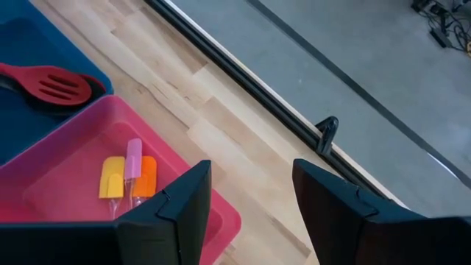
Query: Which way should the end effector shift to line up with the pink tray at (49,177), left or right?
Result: left
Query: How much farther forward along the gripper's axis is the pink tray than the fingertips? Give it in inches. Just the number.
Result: 7.5
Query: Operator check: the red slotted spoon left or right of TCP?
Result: left
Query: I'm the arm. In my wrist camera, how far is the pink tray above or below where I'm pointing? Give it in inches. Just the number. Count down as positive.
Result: 4.8
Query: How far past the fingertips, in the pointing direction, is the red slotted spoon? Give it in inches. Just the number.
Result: 9.9
